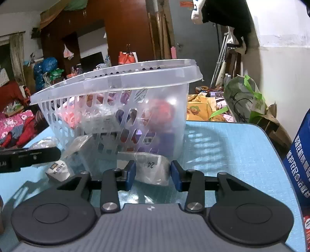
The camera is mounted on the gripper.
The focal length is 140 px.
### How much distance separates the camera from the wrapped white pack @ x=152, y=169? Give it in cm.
about 13.1 cm

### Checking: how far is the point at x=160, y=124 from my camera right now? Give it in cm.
about 16.1 cm

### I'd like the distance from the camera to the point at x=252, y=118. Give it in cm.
about 62.5 cm

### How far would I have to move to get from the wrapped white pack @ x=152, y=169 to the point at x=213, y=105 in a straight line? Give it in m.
about 0.918 m

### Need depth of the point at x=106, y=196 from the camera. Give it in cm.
about 6.5 cm

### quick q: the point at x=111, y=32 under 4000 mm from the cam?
yes

